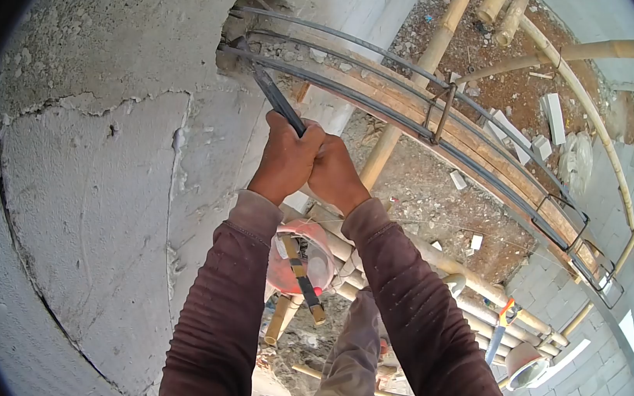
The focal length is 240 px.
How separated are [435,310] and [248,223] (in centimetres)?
23.2

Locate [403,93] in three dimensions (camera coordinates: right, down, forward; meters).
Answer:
(0.124, -0.156, 0.312)

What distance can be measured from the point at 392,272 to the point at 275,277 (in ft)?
1.839

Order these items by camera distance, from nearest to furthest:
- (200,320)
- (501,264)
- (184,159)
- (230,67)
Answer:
(200,320), (184,159), (230,67), (501,264)

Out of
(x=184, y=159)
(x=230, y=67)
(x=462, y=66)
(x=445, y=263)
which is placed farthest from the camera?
(x=462, y=66)

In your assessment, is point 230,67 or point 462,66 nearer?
point 230,67

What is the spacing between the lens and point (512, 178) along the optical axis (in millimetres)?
310

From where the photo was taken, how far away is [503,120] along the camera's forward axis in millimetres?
1588

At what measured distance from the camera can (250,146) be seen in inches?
17.35

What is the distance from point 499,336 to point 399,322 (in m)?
1.096

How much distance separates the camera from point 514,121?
192.6 centimetres

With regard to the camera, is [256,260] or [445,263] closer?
[256,260]

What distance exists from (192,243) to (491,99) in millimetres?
2964

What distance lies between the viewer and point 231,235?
0.245 metres

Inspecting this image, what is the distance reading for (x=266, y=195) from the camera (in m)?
0.262

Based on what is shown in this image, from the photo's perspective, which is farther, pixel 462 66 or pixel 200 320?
pixel 462 66

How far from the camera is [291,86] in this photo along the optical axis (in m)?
0.394

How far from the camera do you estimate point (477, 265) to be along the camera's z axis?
8.780 ft

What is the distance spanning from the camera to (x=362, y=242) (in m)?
0.288

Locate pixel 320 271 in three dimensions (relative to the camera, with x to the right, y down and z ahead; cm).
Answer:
(0.9, 20.9, 66.0)

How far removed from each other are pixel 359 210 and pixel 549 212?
1.346 ft

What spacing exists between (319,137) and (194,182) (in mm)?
183

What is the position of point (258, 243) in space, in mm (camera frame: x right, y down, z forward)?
(-65, 50, 255)
